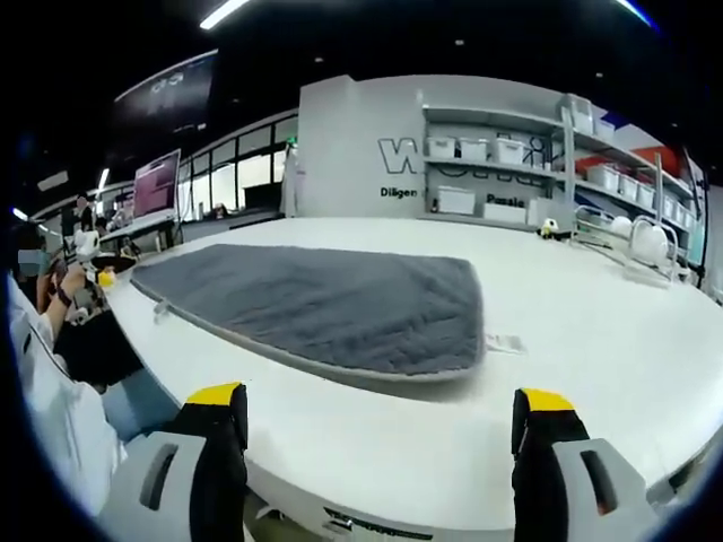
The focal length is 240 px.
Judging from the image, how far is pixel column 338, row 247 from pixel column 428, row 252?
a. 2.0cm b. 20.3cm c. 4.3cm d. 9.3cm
b.

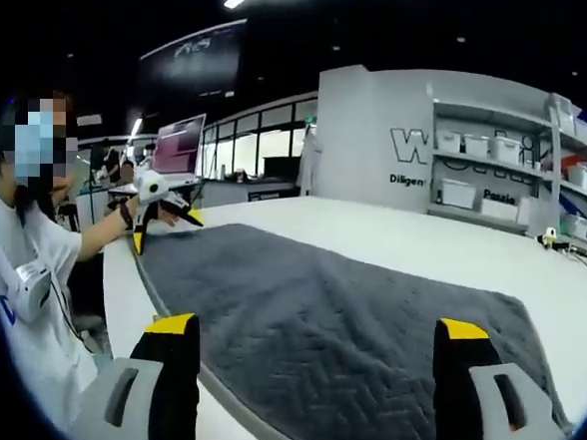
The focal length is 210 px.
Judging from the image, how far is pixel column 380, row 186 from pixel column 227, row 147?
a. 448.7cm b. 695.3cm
a.

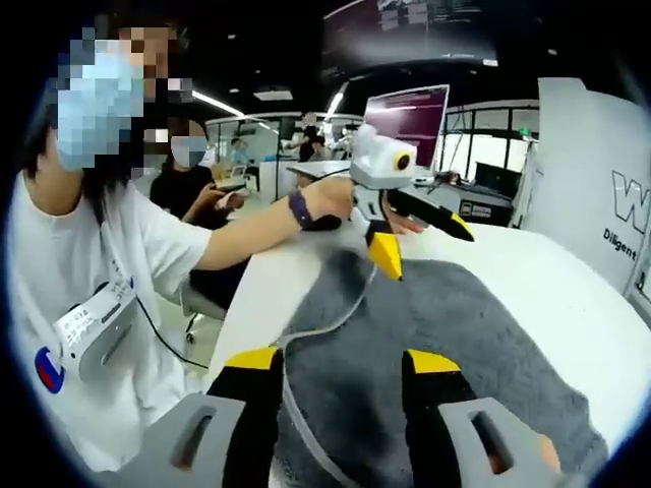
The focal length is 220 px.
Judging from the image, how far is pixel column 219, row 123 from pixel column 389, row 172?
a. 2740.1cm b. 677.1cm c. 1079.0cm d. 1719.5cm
b.

